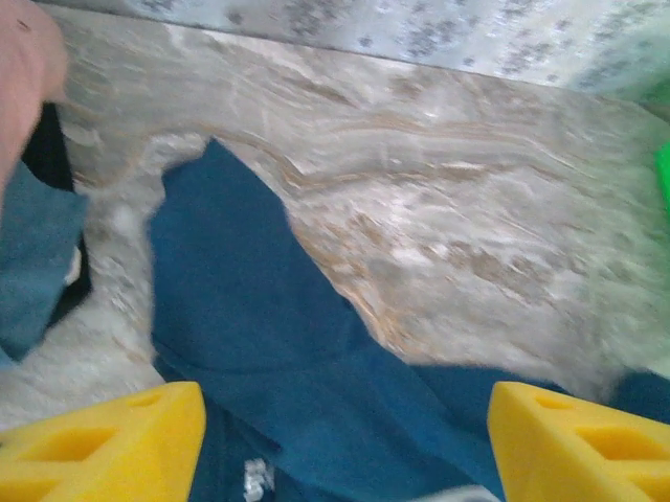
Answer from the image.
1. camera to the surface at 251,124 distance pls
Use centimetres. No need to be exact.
33 centimetres
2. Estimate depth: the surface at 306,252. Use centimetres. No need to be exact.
32 centimetres
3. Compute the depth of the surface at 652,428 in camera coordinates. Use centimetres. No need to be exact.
7 centimetres
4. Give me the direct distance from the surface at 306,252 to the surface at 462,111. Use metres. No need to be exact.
0.23 metres
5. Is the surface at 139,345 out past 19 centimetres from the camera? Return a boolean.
true
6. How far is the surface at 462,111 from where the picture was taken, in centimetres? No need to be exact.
41 centimetres
